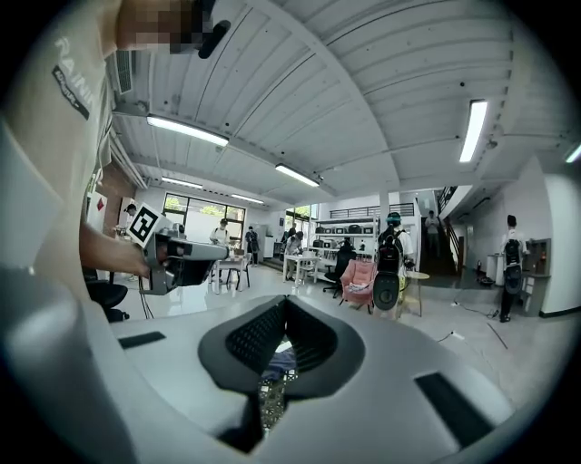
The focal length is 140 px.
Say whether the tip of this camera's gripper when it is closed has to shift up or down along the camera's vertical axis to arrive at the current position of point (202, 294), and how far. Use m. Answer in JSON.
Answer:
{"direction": "down", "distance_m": 1.206}

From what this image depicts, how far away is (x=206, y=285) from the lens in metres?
2.813

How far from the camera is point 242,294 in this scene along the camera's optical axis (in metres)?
2.579

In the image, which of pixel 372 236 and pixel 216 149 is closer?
pixel 216 149

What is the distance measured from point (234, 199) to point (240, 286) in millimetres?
3962

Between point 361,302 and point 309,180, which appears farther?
point 309,180

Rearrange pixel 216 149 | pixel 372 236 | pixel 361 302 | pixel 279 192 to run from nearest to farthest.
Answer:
pixel 361 302
pixel 216 149
pixel 372 236
pixel 279 192

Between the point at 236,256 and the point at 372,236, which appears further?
the point at 372,236

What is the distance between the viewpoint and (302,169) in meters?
3.113

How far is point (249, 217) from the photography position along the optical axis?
5.421 m

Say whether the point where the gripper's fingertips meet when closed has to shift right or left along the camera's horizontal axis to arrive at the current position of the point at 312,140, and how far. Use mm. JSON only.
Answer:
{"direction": "right", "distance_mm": 397}

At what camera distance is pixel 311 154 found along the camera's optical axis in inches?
97.89

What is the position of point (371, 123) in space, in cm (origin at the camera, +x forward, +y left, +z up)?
(135.4, -106.0, 139.4)

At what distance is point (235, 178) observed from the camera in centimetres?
382.8

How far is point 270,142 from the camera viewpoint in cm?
222.8

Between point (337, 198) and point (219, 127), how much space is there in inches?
146.92

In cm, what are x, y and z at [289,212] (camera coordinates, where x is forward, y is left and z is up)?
(565.0, 3.8, 76.0)

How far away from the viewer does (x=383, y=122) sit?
1.404 meters

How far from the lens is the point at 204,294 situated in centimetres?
233.5

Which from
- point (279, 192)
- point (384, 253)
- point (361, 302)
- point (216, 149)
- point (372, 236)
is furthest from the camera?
point (279, 192)

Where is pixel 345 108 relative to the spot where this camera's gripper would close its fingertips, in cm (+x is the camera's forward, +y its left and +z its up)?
(124.0, -72.1, 163.8)

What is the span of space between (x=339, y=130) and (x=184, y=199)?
566.5 centimetres

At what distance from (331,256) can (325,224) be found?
40.85 inches

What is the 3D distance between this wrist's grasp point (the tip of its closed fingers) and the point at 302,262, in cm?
401.5

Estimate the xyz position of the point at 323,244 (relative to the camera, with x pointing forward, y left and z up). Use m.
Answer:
(4.019, -1.004, -0.404)

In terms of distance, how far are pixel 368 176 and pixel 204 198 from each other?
5.691 m

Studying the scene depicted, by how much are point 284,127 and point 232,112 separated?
80.4 cm
